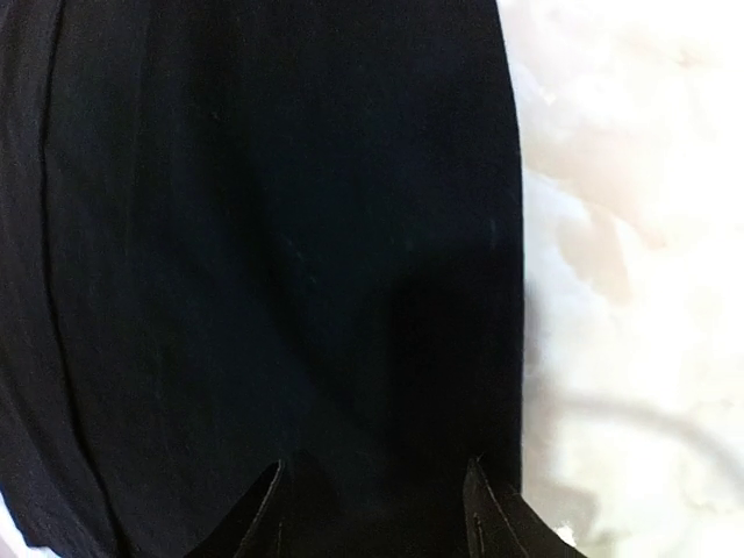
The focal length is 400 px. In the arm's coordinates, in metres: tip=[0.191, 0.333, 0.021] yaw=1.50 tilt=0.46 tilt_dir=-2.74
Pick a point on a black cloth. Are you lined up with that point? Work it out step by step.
Black cloth: at (262, 194)
Going straight down, the gripper lands at: (386, 464)
Gap right in the picture ≈ -0.034 m
Gap up in the picture ≈ 0.077 m
Picture right, in the arm's axes = (cos(yaw), sin(yaw)) = (cos(1.50), sin(1.50)) = (0.071, 0.997)
Picture up, in the arm's axes = (-sin(yaw), cos(yaw)) = (-0.997, 0.071)
Move = gap right * picture right + gap up * picture up = -0.034 * (0.071, 0.997) + 0.077 * (-0.997, 0.071) = (-0.079, -0.028) m
Target = tip + move = (0.191, 0.333) + (-0.079, -0.028) = (0.112, 0.305) m
Length of the move = sqrt((-0.079)^2 + (-0.028)^2) = 0.084 m
Lined up (within 0.02 m)? 0.084 >= 0.02, so no
